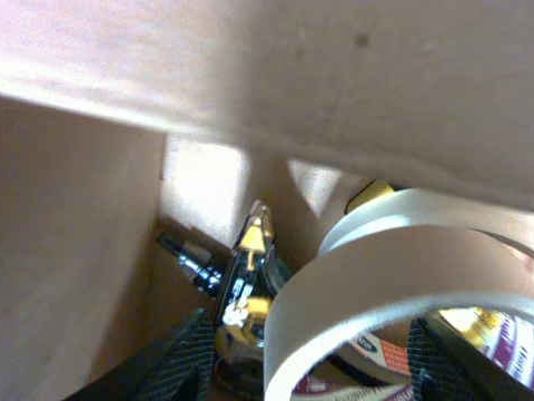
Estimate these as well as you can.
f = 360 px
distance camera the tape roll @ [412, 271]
Its depth is about 8.4 cm.
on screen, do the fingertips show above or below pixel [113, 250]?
The fingertips appear below pixel [113, 250] in the camera image.
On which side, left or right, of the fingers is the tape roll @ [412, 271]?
Looks like right.
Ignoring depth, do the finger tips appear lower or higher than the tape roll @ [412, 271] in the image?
In the image, the finger tips appear lower than the tape roll @ [412, 271].
